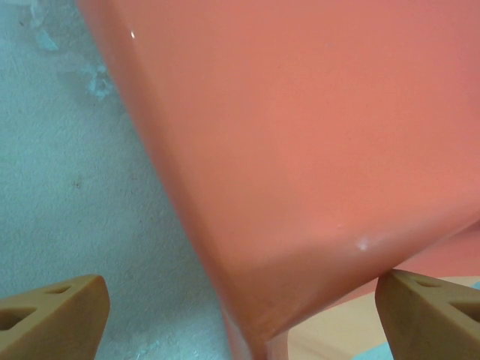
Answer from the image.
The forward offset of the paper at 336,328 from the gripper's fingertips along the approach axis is 0.027 meters.
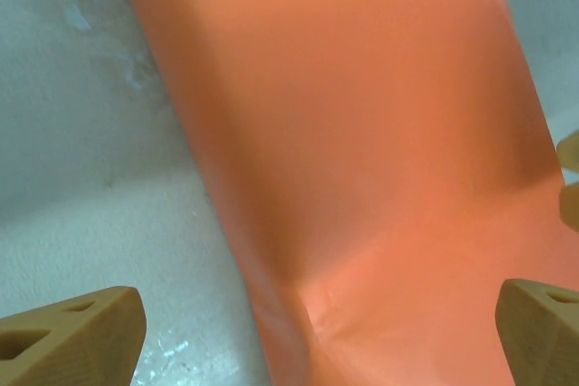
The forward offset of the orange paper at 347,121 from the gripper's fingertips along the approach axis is 0.058 meters.
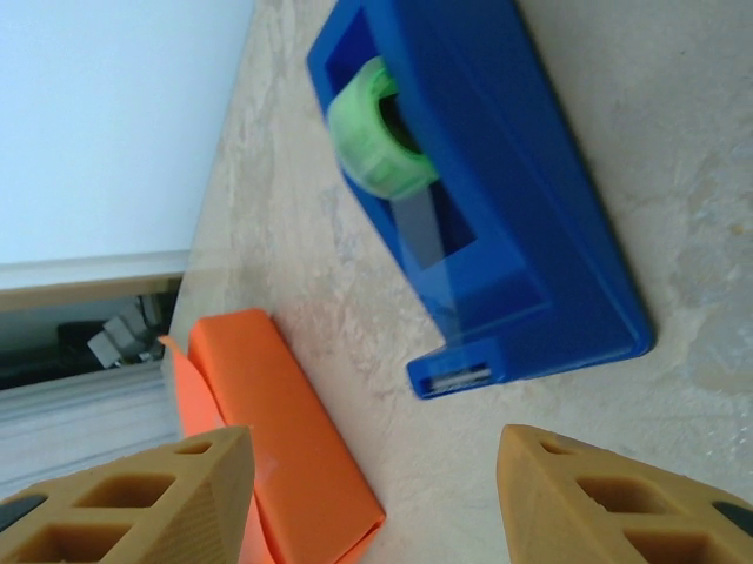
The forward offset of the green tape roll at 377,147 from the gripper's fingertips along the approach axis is 0.076 meters.
